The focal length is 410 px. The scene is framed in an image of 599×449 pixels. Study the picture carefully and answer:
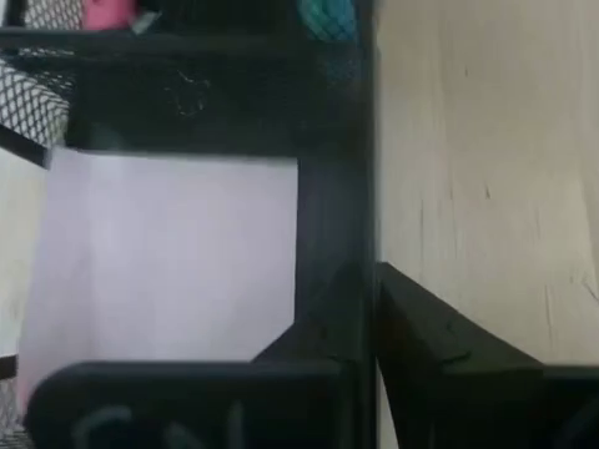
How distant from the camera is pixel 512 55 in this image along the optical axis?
15.0 cm

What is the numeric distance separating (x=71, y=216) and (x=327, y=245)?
0.291 feet

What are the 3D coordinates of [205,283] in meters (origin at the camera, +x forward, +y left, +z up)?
(0.137, 0.031, -0.020)

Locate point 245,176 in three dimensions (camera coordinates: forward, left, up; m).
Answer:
(0.143, 0.018, 0.017)

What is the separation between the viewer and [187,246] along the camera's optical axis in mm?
140

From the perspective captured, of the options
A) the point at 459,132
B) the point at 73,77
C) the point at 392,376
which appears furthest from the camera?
the point at 459,132

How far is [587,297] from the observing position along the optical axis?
0.13 metres

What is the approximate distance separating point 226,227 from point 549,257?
4.43 inches

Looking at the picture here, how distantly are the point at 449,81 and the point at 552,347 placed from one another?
4.01 inches

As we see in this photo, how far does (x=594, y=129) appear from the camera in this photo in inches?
5.61

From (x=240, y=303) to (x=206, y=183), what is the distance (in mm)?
43

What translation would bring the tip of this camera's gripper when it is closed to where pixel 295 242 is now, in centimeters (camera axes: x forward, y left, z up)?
(2.8, 2.0, 1.3)

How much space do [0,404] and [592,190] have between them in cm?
21.1

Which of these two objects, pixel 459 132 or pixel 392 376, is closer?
pixel 392 376

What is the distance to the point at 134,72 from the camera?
118mm

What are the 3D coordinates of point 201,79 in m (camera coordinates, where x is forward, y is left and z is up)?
(0.118, 0.028, 0.042)

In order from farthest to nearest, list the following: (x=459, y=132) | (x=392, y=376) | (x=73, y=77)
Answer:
(x=459, y=132)
(x=73, y=77)
(x=392, y=376)

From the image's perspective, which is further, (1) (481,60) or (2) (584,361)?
(1) (481,60)

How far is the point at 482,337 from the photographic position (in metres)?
0.07

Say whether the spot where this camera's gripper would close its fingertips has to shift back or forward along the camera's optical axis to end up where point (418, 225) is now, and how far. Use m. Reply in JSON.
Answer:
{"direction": "forward", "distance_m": 0.033}

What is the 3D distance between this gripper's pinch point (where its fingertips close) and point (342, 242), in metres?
0.03

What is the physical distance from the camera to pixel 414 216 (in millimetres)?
141

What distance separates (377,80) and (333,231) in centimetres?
6.3

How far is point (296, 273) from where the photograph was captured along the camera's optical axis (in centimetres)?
13.4

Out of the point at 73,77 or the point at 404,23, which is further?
the point at 404,23

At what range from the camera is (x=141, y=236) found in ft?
0.47

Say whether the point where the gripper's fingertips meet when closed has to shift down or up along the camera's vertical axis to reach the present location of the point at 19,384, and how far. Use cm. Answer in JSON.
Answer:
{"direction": "down", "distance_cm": 3.3}
